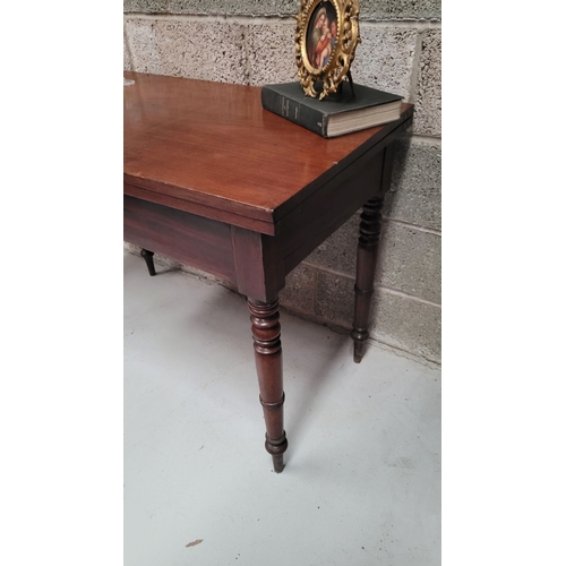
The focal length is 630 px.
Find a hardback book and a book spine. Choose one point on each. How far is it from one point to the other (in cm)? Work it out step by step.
Hardback book: at (332, 108), depth ≈ 111.2 cm
Book spine: at (294, 111), depth ≈ 118.5 cm
Gap across the image ≈ 6.6 cm
Depth gap = 118.5 - 111.2 = 7.3 cm
Total distance = √(gap across the image² + depth gap²) = √(6.6² + 7.3²) = 9.8 cm
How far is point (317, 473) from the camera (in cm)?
138.0
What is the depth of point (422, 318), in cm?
158.5
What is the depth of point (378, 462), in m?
1.40
